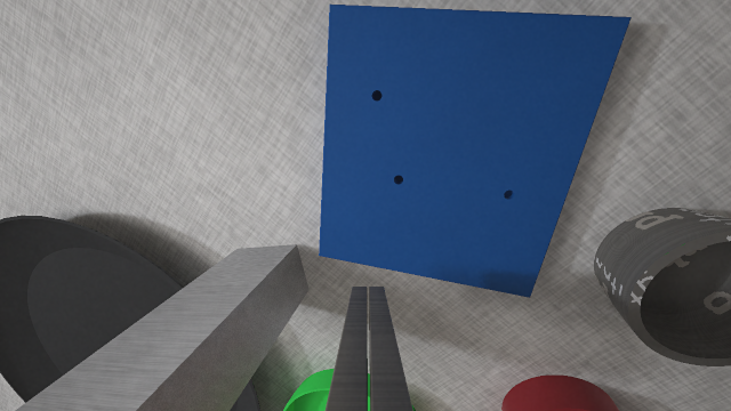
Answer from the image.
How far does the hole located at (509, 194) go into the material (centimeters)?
0.3
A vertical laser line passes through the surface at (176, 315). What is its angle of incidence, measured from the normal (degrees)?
90
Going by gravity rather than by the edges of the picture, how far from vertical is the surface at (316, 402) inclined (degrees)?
90
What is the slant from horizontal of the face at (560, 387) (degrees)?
90
